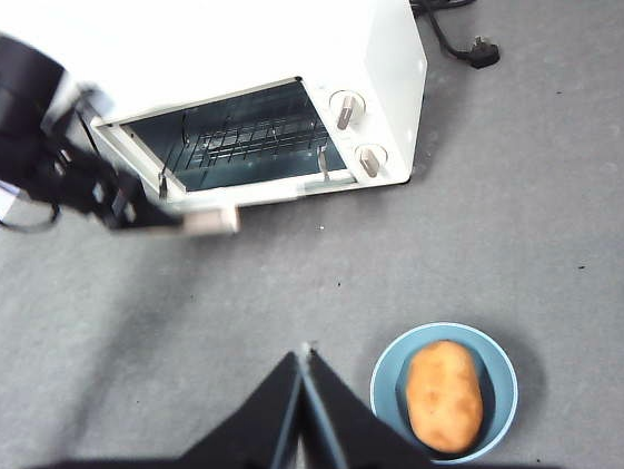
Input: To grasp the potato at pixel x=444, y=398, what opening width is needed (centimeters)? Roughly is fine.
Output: 6cm
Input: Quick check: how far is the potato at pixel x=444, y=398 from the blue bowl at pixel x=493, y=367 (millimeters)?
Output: 57mm
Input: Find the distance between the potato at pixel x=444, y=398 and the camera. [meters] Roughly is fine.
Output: 0.41m
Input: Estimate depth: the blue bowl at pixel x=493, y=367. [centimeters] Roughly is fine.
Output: 44cm
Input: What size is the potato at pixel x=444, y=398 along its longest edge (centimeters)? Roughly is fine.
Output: 9cm
